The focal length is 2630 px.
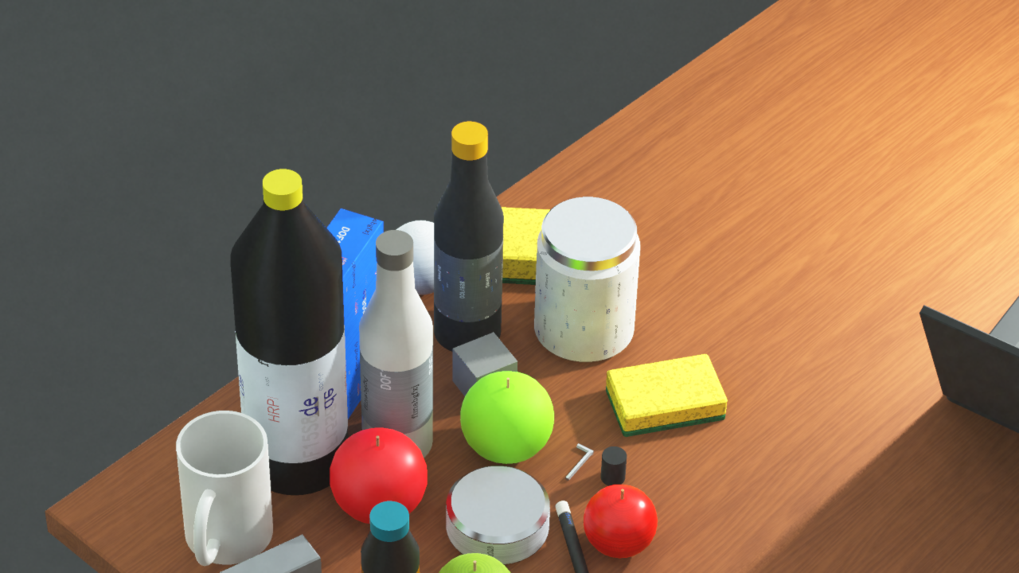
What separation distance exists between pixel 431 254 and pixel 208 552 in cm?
37.0

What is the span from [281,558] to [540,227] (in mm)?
448

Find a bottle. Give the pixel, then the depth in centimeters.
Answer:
[467, 245], 223.0 centimeters

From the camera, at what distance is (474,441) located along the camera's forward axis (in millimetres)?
2196

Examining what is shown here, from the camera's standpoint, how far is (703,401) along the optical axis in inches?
88.59

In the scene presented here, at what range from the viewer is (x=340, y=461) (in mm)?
2142

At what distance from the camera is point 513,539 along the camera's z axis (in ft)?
6.970

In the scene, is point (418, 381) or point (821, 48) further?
point (821, 48)

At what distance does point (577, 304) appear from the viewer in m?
2.262

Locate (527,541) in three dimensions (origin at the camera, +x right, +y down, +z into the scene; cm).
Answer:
(1.5, 20.7, 213.2)

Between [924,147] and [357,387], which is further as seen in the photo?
[924,147]

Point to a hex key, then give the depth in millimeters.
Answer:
[581, 461], 2226 millimeters

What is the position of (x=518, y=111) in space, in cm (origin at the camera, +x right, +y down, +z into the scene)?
(1.3, -25.4, 380.5)

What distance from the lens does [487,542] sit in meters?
2.123

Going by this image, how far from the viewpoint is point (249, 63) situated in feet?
12.705

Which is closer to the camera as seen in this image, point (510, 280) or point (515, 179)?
point (510, 280)

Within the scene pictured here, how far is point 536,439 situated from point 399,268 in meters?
0.209

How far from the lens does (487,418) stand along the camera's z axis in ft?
7.157

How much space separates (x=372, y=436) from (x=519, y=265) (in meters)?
0.290
